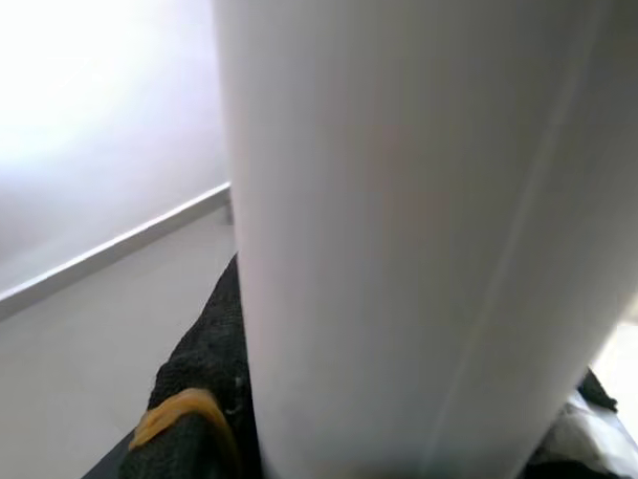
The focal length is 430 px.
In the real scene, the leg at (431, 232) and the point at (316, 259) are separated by 1.4 cm, point to point.
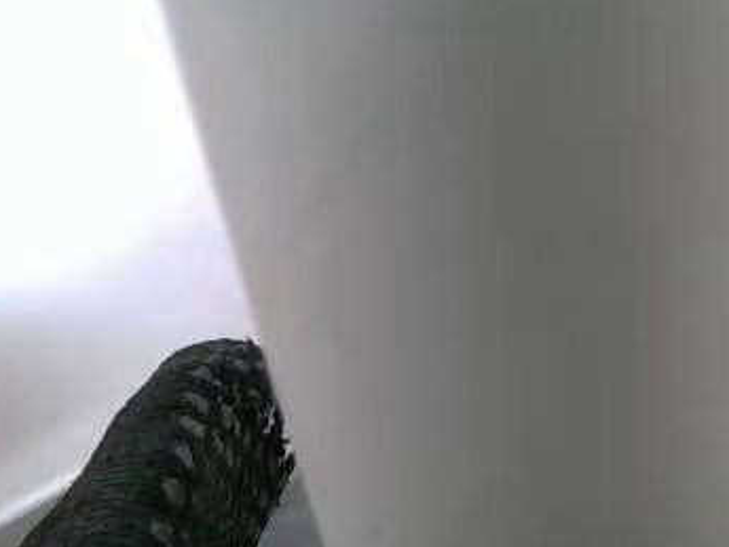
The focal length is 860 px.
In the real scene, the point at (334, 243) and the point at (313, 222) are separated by 0.2 cm, point to point.
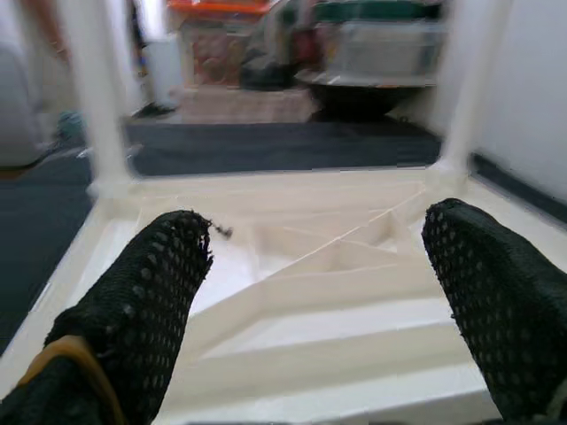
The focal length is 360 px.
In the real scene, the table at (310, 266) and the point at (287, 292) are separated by 4.3 cm, point to point.
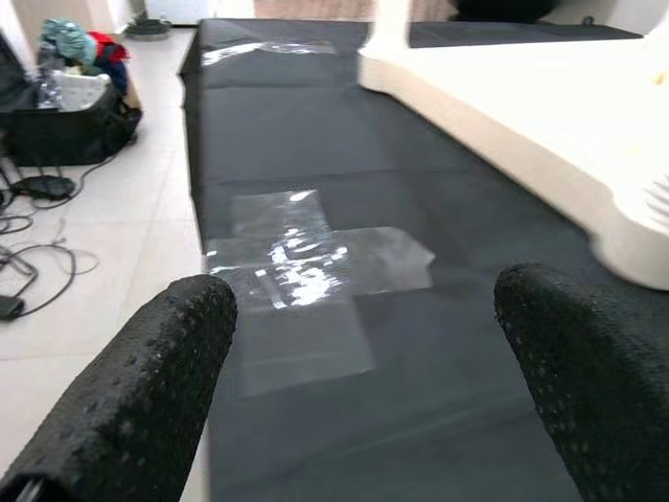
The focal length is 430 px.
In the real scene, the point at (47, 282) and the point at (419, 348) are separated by 127.4 cm, point to point.
